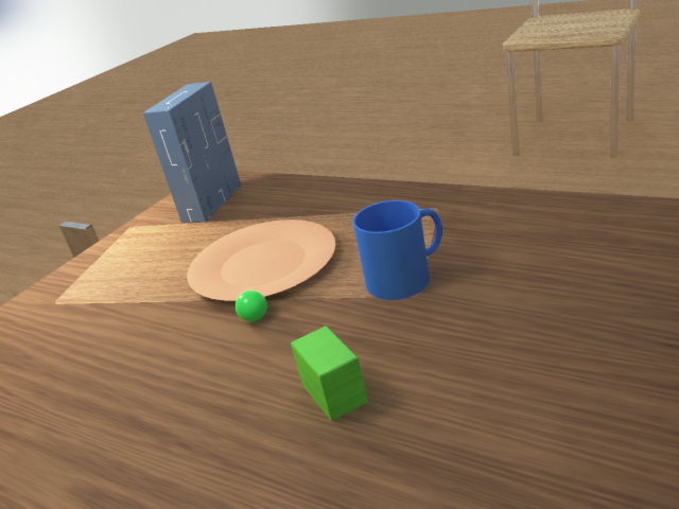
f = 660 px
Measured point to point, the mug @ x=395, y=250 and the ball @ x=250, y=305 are 0.204 meters apart.
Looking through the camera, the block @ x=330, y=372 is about 0.680 meters away.
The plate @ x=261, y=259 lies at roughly 1.039 meters from the camera.
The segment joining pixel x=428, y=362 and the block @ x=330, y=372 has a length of 0.137 meters.
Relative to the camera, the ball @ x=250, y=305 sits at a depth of 0.874 meters.
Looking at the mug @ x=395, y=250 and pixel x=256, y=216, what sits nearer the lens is the mug @ x=395, y=250.
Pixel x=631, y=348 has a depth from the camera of 0.716 meters.
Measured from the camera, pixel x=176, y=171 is 1.167 meters away.
